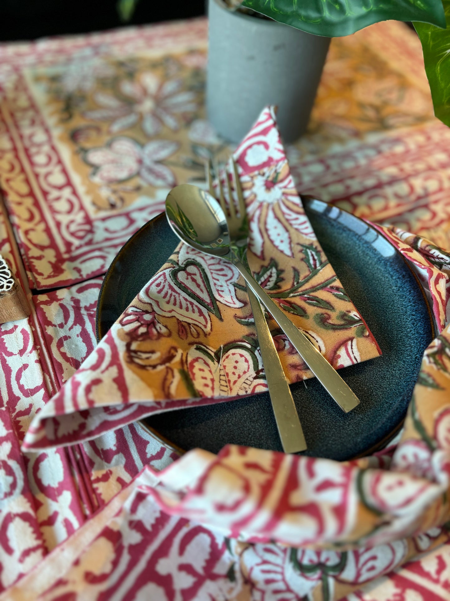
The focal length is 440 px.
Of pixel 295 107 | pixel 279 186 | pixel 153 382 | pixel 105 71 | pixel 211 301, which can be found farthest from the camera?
pixel 105 71

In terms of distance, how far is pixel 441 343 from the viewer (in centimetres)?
26

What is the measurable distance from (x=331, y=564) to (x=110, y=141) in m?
0.44

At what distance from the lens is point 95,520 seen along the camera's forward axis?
0.78 ft

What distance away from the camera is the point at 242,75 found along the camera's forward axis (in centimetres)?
43

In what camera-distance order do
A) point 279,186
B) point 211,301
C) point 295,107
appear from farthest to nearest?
point 295,107, point 279,186, point 211,301

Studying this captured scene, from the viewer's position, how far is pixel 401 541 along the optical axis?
229 millimetres

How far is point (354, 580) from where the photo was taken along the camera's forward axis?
0.73ft

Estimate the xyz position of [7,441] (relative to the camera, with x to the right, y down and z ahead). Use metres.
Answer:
(-0.13, 0.09, 0.27)

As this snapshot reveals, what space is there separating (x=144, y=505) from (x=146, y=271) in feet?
0.51

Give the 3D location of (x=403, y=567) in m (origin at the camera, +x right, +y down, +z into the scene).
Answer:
(0.10, 0.15, 0.24)

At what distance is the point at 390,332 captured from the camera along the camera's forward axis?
0.99 ft

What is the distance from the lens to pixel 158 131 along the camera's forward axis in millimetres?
500

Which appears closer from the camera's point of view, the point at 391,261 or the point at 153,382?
the point at 153,382

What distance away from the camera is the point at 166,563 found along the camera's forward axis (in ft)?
0.74

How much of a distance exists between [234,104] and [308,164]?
0.33 feet

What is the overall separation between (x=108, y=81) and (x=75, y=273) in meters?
0.31

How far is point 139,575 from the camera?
0.72 feet

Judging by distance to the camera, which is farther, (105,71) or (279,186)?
(105,71)

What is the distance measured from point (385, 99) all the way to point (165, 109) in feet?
0.94

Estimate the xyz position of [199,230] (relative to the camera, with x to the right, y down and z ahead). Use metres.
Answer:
(-0.02, -0.05, 0.34)

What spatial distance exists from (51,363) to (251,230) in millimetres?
182

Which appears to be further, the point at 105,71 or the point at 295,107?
the point at 105,71
